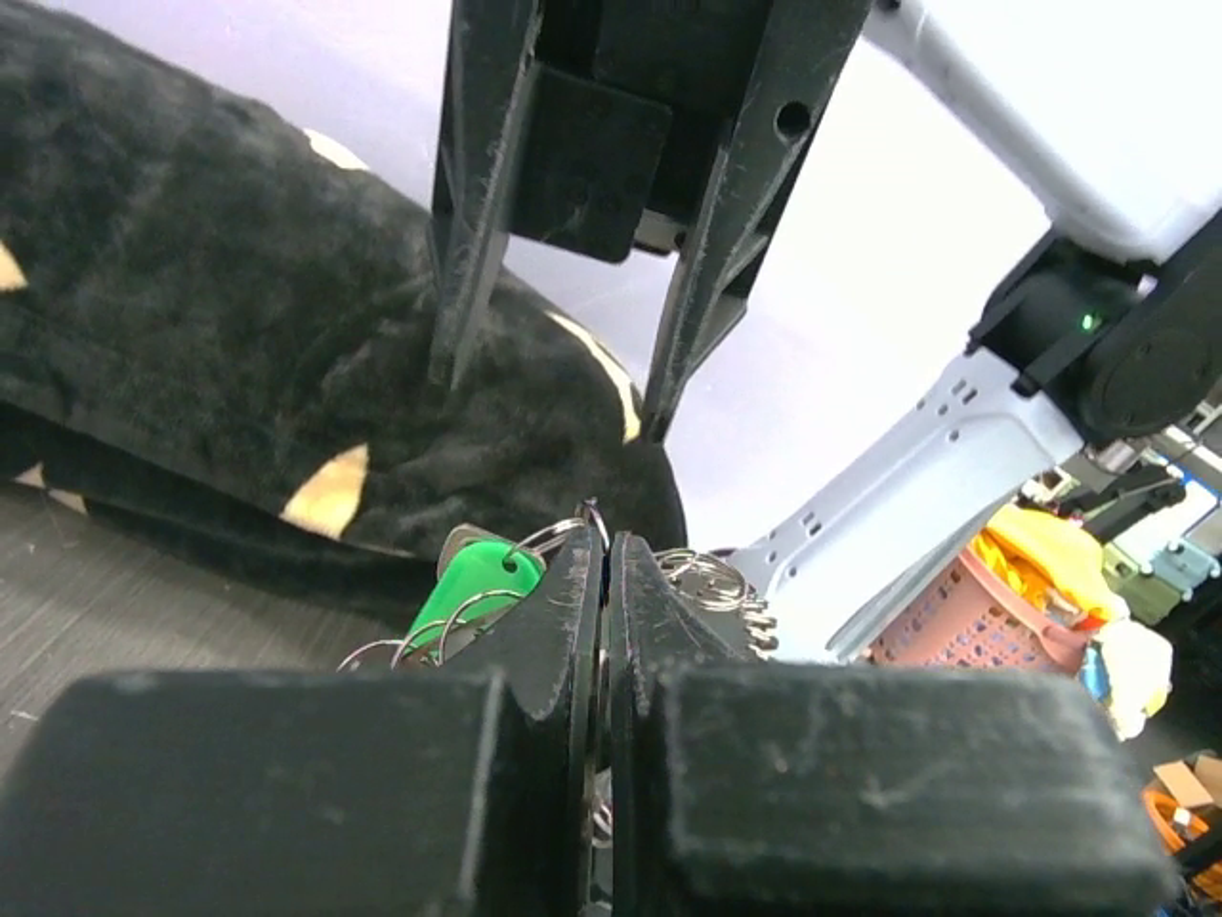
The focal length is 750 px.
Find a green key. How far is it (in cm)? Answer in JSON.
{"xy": [485, 564], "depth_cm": 14.7}
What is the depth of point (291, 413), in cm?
37.5
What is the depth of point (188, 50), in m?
0.610
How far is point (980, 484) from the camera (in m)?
0.382
